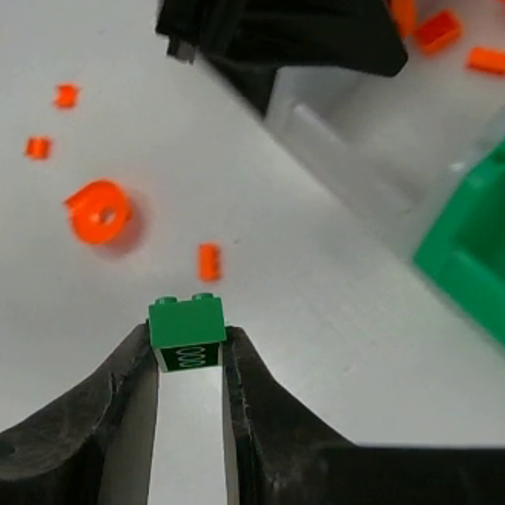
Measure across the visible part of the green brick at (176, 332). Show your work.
Actual size ~ 1.6 cm
Endpoints: (150, 336), (225, 327)
Size in pixels = sqrt((225 - 150)**2 + (336 - 327)**2) = 76 px
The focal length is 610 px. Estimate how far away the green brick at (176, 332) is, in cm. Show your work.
Distance from the camera = focal length * actual size / size in pixels = 610 * 1.6 / 76 = 12.8 cm
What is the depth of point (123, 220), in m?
0.42
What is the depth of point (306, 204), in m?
0.38
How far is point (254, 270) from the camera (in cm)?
38.6
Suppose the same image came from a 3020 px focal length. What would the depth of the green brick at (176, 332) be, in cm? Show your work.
Distance from the camera = focal length * actual size / size in pixels = 3020 * 1.6 / 76 = 63.6 cm
